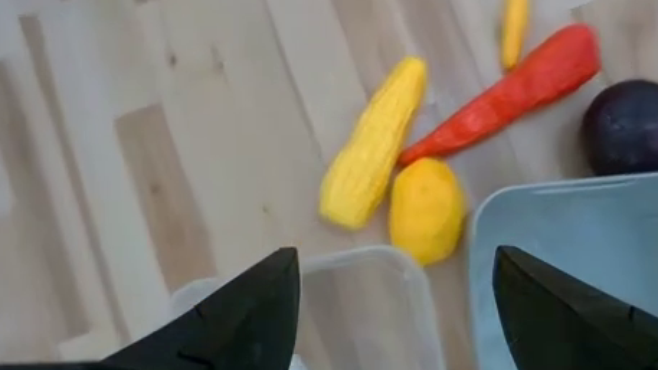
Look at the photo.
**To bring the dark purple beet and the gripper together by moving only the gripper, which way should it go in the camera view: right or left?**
Right

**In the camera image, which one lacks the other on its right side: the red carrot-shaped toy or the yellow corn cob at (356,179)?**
The red carrot-shaped toy

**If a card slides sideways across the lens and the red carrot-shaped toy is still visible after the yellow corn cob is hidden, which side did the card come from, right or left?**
Left

